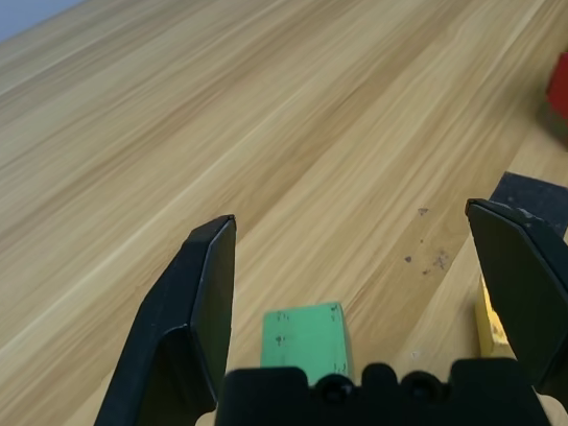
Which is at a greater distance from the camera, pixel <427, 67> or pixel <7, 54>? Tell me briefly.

Pixel <7, 54> is the more distant one.

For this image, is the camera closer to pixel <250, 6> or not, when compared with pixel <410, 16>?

no

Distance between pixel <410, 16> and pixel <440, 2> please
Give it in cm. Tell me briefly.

Somewhere around 4.7 centimetres.

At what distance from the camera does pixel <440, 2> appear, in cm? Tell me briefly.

About 50.0 centimetres from the camera.

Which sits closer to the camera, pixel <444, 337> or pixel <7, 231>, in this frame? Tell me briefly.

That would be pixel <444, 337>.

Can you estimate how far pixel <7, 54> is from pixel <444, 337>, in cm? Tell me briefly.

roughly 82.2 centimetres

